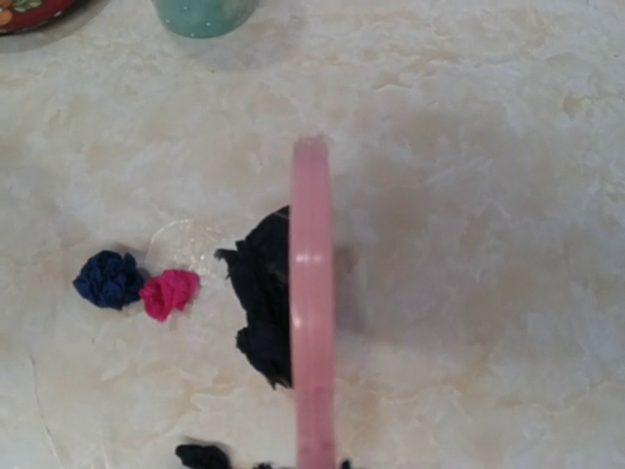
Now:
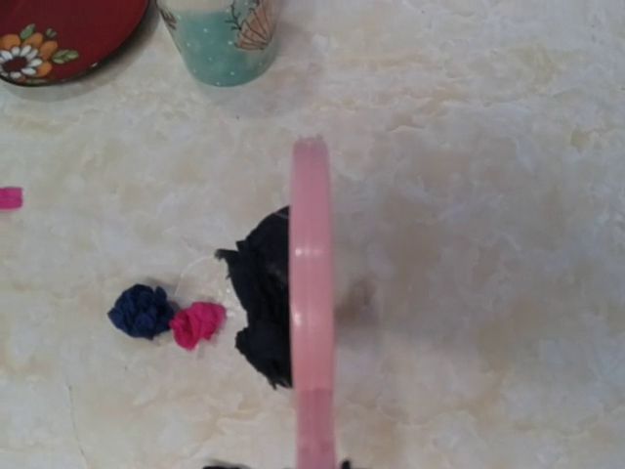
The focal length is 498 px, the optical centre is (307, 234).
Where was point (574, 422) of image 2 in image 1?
[561, 397]
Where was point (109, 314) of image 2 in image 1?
[75, 282]
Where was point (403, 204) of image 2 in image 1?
[389, 167]
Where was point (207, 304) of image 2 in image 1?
[179, 272]
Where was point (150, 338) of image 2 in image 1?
[119, 308]
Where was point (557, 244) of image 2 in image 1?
[546, 214]
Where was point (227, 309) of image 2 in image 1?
[200, 277]
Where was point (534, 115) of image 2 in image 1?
[526, 79]
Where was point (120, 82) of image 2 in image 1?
[86, 32]
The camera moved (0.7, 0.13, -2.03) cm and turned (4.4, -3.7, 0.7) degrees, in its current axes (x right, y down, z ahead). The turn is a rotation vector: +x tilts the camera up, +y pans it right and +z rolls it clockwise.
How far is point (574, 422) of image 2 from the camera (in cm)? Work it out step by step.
Match in image 1: (561, 397)
Lens distortion: too large to triangulate
Depth ~ 28.7 cm
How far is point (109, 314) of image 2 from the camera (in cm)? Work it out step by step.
Match in image 1: (75, 282)
Lens distortion: too large to triangulate
Depth ~ 30.1 cm
